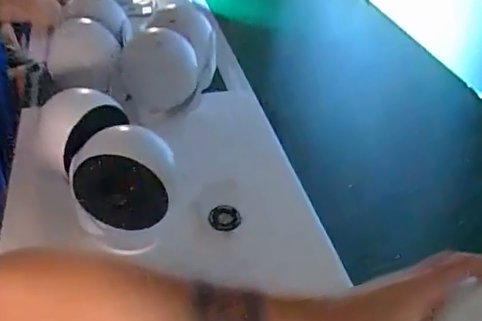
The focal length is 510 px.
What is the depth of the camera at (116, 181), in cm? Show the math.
Edges: (122, 124), (122, 254)
True size ≈ 14.2 cm
Size in the image = 254 − 124 = 130 px
Distance from the camera = focal length × true size / size in the image = 510 × 14.2 / 130 = 55.7 cm
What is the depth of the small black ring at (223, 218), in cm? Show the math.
Edges: (207, 218), (242, 218)
True size ≈ 4.3 cm
Size in the image = 242 − 207 = 35 px
Distance from the camera = focal length × true size / size in the image = 510 × 4.3 / 35 = 62.7 cm
